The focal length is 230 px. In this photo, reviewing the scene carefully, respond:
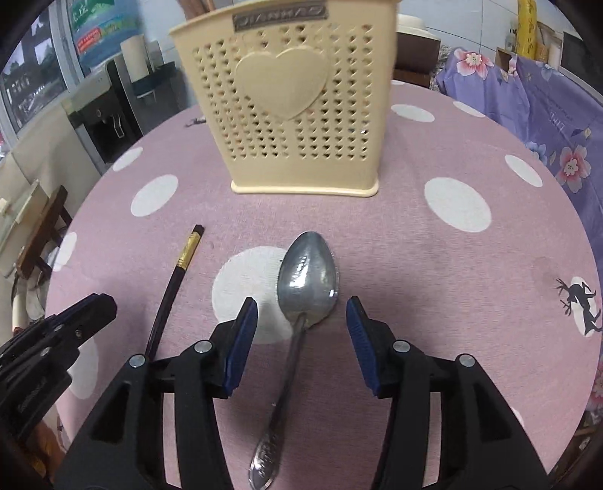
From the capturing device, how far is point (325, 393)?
10.5 cm

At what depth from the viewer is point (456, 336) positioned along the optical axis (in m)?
0.111

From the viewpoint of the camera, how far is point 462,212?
166mm

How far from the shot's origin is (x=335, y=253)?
15.7cm

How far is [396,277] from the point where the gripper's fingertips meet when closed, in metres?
0.063

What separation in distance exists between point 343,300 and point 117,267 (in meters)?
0.205

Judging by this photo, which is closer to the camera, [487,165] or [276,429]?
[276,429]

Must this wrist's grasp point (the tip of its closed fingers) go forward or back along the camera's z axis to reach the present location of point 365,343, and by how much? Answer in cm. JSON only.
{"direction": "back", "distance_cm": 4.7}

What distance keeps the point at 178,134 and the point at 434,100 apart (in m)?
0.470

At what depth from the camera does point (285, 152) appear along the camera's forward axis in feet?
0.538

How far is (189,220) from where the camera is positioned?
19.3 centimetres

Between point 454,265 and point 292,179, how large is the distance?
143 millimetres

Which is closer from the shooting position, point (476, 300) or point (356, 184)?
point (476, 300)

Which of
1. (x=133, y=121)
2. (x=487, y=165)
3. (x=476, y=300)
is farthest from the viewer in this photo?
(x=133, y=121)

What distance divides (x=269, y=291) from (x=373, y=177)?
119 mm

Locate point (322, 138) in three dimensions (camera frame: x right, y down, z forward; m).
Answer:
(0.015, -0.073, 0.150)

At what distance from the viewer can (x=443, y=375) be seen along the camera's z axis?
0.062 metres

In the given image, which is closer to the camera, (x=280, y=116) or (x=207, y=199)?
(x=280, y=116)

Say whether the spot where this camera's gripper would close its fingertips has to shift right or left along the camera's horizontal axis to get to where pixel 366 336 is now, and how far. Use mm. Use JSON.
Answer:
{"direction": "right", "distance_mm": 24}

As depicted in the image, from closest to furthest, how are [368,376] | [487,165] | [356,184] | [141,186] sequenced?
[368,376]
[356,184]
[487,165]
[141,186]

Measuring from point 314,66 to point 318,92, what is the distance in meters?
0.018

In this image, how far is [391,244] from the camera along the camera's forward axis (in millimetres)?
156

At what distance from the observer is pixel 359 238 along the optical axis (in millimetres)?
162

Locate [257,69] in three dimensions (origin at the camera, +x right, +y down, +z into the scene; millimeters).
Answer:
(-27, -104, 108)

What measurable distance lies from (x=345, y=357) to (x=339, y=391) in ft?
0.065

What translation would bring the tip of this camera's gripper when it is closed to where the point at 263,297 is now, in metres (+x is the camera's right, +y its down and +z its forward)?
(-0.025, -0.003, 0.014)

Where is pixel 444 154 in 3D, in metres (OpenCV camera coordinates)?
(0.165, -0.103, 0.218)
